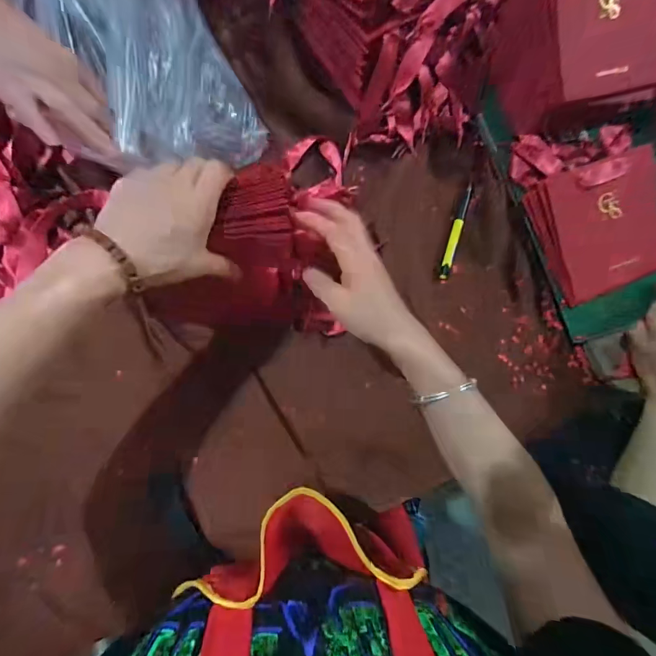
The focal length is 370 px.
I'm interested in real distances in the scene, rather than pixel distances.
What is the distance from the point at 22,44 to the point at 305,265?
299mm

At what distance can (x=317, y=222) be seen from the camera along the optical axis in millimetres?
309

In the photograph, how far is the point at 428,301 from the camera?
44.6cm

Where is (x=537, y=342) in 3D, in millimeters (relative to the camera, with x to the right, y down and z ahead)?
(244, 17, 436)

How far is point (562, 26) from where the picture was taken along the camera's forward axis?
39.6cm

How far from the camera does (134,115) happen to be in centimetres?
35.1

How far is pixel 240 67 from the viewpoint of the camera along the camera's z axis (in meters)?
0.488

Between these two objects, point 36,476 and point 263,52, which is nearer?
point 36,476

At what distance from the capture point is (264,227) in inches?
12.00

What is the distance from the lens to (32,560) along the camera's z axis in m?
0.366

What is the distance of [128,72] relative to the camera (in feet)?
1.128

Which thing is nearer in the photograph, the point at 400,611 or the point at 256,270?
the point at 400,611

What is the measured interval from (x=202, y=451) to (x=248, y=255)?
22.0 cm

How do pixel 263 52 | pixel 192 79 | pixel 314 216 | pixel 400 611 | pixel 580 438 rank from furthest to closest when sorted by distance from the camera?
pixel 263 52 → pixel 580 438 → pixel 192 79 → pixel 314 216 → pixel 400 611

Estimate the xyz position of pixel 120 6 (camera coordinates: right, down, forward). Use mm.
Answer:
(-203, -315, 367)

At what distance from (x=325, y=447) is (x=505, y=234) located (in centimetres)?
32.8

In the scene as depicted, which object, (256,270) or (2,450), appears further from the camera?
(2,450)

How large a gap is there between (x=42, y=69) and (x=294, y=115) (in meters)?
0.294

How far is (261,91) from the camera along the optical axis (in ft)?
1.669

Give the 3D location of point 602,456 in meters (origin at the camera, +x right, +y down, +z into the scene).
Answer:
(0.308, 0.145, 0.421)

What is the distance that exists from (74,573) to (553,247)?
608 millimetres

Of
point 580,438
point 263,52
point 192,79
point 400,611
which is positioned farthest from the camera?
point 263,52

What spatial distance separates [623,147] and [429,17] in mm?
252
